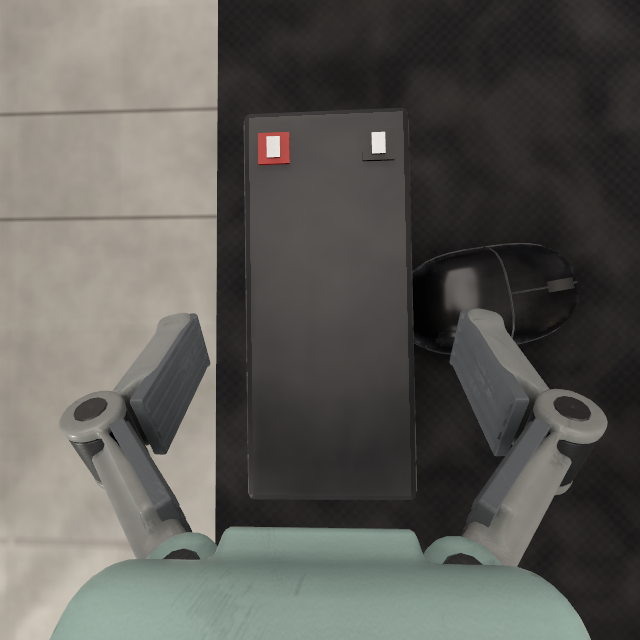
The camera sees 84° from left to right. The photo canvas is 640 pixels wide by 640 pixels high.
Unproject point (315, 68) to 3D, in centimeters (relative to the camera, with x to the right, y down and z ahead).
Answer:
(-0.3, -16.5, 23.3)

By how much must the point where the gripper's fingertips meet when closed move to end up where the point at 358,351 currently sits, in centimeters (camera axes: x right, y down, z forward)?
(1.2, 0.5, -0.2)

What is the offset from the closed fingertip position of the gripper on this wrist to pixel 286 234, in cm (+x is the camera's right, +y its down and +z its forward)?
(-1.6, -3.9, 0.0)

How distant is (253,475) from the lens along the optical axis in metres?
0.135

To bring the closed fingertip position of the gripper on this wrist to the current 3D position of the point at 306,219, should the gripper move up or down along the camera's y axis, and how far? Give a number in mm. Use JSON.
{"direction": "up", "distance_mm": 45}

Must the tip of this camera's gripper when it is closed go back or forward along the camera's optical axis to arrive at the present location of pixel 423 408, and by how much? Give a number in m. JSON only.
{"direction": "forward", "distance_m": 0.089}

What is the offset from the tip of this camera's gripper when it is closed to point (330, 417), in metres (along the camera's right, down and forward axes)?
(0.001, 0.030, -0.002)

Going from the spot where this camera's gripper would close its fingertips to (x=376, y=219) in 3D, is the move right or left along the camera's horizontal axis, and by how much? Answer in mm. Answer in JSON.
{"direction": "right", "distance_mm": 19}

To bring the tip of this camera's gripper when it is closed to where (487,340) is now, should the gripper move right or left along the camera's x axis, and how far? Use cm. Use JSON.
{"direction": "right", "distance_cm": 5.0}

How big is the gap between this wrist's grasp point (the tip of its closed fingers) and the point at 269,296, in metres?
0.027

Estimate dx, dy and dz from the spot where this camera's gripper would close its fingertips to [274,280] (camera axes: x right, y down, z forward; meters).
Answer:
(-0.020, -0.022, 0.000)

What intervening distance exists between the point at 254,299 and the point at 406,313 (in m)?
0.058

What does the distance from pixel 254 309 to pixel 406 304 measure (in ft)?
0.190

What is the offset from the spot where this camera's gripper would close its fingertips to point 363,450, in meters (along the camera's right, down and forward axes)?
(0.013, 0.043, -0.003)

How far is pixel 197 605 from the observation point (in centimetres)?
4.6

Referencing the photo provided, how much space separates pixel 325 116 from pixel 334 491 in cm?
14.3

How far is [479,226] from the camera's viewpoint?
0.226 meters

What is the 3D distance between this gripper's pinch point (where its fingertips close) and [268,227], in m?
0.048

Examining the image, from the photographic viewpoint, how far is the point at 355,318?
5.30 inches

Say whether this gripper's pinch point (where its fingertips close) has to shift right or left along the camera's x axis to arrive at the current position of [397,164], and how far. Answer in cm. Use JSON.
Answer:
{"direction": "right", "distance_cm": 2.7}
